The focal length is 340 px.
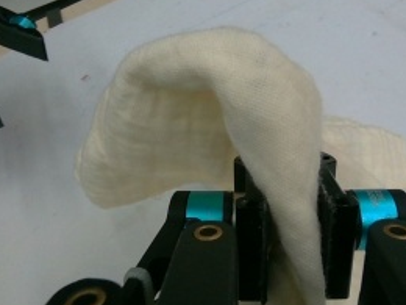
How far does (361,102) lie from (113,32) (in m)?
0.307

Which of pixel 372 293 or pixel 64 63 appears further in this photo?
pixel 64 63

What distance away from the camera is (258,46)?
82 millimetres

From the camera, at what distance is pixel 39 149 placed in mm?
341

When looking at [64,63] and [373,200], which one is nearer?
[373,200]

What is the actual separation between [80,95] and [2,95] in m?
0.102

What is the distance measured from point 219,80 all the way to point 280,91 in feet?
0.050

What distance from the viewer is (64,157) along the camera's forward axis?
0.325 metres

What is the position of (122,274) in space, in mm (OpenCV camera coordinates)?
(-55, 85, 241)

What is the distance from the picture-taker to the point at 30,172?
0.325 meters

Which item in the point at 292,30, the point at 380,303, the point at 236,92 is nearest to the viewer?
the point at 380,303

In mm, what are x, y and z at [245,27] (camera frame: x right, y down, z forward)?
(48, -137, 375)

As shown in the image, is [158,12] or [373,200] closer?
[373,200]

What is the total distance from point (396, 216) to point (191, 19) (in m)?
0.379

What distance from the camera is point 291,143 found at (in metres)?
0.079

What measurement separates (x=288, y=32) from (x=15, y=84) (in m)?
0.313

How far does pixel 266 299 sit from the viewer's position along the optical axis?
0.084m

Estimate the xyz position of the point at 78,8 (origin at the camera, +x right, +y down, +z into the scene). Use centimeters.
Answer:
(-16.6, -19.5, 49.2)

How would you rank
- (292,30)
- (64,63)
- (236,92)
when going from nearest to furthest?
(236,92), (292,30), (64,63)

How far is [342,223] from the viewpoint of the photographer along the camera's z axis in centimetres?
7.6

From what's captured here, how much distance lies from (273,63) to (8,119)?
0.370 meters

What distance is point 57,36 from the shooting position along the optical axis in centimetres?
45.8

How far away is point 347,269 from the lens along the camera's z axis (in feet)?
0.256
